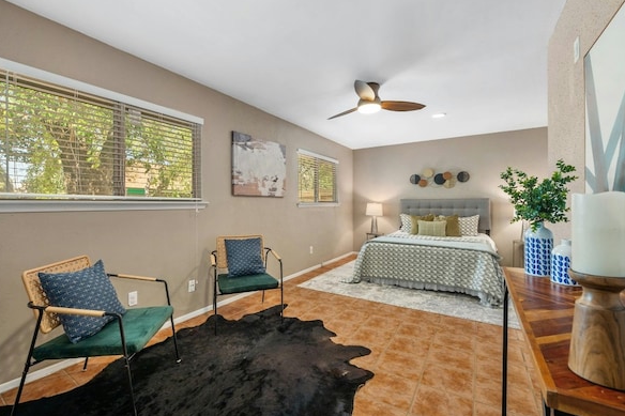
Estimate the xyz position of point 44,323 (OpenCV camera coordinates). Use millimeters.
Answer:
(-1564, 672, 1589)

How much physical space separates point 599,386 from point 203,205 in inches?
120

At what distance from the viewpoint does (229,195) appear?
11.2 feet

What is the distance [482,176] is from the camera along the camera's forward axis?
5.43 meters

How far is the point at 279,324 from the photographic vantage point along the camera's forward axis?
2.79 m

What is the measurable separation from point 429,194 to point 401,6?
14.7 feet

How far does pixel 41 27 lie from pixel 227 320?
9.30ft

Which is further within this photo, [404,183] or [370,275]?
[404,183]

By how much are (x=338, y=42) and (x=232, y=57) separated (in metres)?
0.95

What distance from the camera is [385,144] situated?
20.4ft

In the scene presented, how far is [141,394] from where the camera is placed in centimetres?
176

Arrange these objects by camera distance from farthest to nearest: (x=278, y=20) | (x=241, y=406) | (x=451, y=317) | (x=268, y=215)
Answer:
1. (x=268, y=215)
2. (x=451, y=317)
3. (x=278, y=20)
4. (x=241, y=406)

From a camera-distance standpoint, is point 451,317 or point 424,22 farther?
point 451,317

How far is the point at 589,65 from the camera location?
141 cm

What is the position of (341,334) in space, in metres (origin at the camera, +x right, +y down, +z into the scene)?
(0.26, 1.16, 2.62)

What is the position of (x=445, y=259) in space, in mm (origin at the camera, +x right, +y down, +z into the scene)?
(1742, 672, 3807)

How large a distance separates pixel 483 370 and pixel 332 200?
4.10m

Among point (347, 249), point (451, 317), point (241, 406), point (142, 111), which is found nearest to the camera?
point (241, 406)

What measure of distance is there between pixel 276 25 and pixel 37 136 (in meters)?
1.88

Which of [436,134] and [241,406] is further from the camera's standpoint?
[436,134]

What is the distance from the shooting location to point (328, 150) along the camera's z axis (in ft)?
18.4

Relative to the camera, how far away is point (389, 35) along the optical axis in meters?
2.22

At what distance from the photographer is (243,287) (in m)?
2.63
